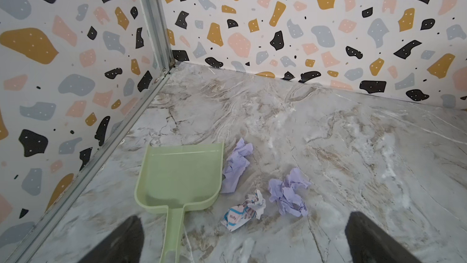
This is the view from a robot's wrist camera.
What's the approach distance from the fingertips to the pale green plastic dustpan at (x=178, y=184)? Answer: 177 millimetres
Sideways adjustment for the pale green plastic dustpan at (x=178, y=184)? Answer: left: 97 millimetres
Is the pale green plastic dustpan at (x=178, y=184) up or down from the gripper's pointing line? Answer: down
